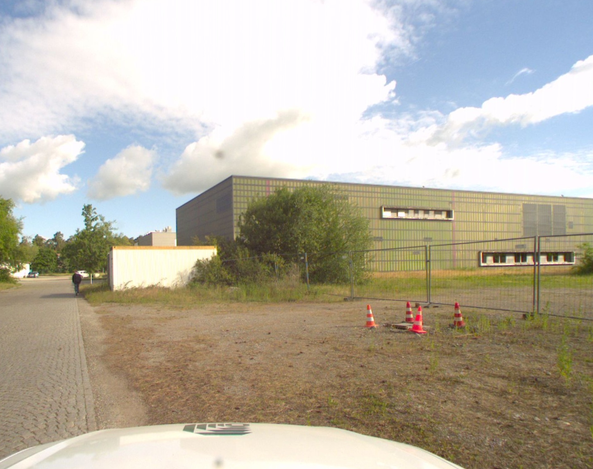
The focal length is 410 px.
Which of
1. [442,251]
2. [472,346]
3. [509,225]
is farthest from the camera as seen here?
[509,225]

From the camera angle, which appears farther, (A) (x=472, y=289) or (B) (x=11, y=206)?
(B) (x=11, y=206)

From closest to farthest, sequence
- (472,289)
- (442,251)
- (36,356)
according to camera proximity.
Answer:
(36,356) < (472,289) < (442,251)

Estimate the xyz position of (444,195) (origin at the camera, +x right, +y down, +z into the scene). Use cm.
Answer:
(1675, -438, 5396)

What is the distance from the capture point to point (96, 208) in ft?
232

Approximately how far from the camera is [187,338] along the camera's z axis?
8.25m

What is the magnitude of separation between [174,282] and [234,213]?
1803cm

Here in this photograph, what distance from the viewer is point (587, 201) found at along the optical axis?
67831 millimetres

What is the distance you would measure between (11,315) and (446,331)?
13507 millimetres

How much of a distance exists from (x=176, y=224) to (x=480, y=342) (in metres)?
55.7

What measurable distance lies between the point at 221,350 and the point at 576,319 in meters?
8.02

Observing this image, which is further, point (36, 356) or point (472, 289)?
point (472, 289)

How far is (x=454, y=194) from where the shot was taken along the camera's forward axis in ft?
180

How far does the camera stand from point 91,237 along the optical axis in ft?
232

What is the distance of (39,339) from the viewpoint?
784 centimetres

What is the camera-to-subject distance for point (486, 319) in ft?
33.8

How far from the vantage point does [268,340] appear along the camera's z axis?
8123mm

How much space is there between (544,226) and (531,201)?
13.3ft

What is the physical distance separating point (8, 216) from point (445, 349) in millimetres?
41670

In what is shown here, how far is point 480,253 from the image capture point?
56541mm

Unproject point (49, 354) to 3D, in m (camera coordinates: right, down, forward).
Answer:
(-4.43, 2.11, 6.44)

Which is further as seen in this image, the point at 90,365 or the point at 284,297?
the point at 284,297

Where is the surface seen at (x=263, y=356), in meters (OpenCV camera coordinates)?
(-0.58, 2.01, 6.68)
